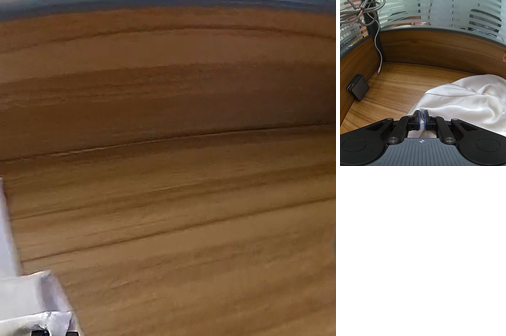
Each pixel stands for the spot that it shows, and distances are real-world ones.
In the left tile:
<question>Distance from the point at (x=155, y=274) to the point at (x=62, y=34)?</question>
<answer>158 mm</answer>
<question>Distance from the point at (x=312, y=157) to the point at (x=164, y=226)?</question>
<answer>153 mm</answer>
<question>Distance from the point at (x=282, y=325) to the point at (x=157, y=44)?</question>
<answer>192 mm</answer>
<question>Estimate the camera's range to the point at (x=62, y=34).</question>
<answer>249 mm</answer>
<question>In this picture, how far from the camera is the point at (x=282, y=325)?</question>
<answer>247 mm</answer>
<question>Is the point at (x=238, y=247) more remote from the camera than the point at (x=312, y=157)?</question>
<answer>no</answer>
